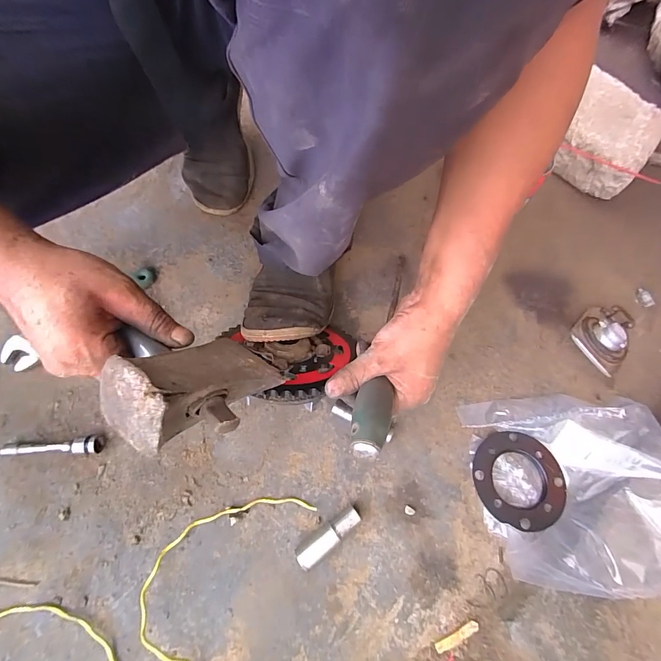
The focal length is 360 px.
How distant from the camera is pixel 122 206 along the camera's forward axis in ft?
1.769

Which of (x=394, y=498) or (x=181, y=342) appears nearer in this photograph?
(x=181, y=342)

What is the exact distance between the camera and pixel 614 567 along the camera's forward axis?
1.160 ft

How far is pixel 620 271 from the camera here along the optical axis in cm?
52.4

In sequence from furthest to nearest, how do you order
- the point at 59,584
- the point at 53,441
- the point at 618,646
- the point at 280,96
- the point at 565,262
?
the point at 565,262 > the point at 53,441 > the point at 59,584 > the point at 618,646 > the point at 280,96

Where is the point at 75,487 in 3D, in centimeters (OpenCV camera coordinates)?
(-29.0, 17.8, 41.6)

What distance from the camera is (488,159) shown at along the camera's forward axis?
28.9 centimetres

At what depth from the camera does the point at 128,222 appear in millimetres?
532

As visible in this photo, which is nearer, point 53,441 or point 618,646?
point 618,646

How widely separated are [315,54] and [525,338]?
1.493 feet

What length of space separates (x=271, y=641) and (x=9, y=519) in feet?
1.033

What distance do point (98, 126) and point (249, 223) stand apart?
211 mm

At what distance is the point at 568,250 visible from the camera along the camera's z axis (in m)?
0.531

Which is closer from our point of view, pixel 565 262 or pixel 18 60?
pixel 18 60

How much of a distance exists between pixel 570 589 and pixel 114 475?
491 mm

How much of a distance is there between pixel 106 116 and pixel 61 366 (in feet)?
0.941

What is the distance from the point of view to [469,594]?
1.269ft

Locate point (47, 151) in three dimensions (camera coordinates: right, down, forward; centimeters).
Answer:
(-27.8, -17.5, 35.4)

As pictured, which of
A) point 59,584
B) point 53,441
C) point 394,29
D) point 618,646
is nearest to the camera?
point 394,29

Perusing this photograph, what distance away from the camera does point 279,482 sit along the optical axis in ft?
1.388

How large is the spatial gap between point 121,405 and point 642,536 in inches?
19.62

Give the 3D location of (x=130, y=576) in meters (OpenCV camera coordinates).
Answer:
(-0.212, 0.261, 0.389)

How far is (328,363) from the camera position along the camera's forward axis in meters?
0.389
